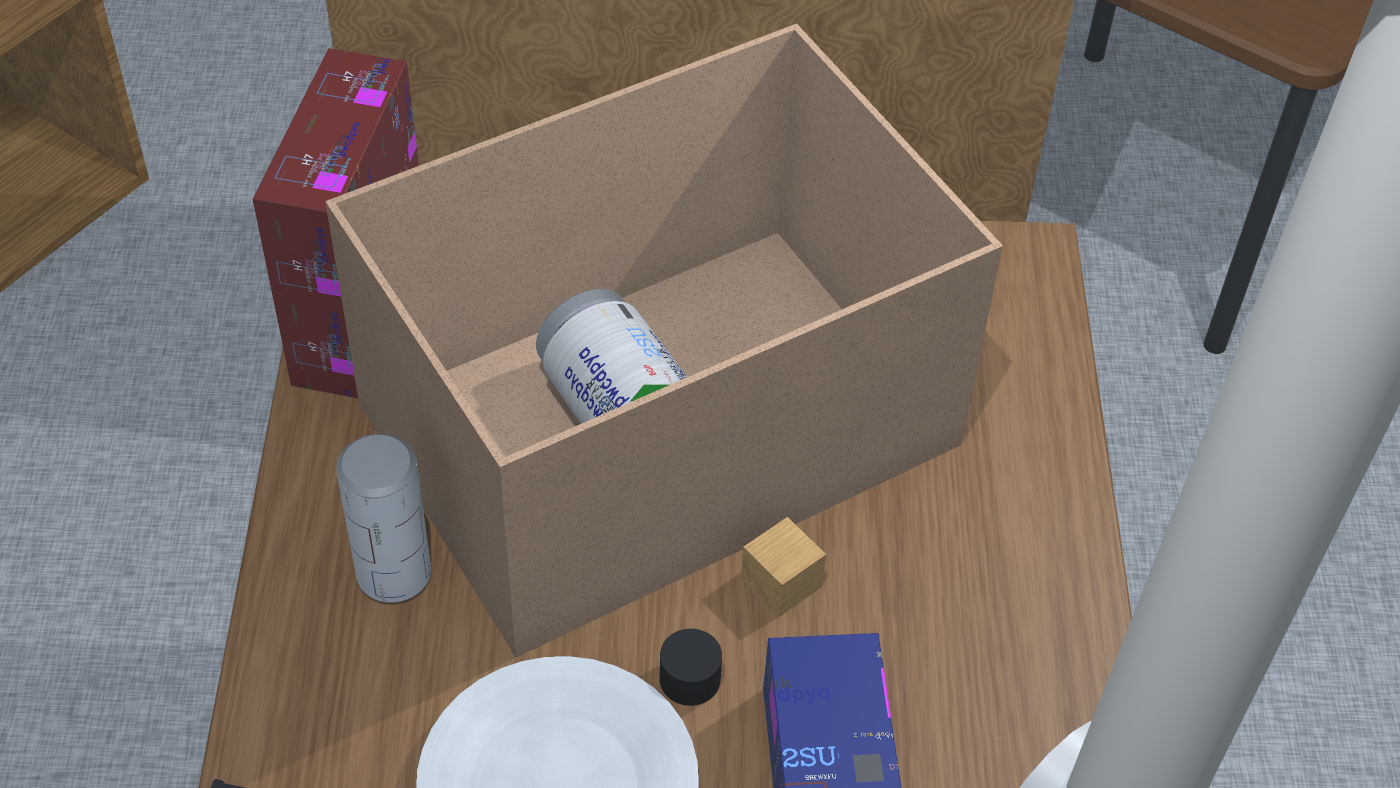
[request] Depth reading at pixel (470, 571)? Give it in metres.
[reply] 1.41m
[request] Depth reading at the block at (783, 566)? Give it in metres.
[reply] 1.40m
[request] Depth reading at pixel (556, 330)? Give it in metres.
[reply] 1.49m
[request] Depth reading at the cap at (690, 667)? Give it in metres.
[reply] 1.35m
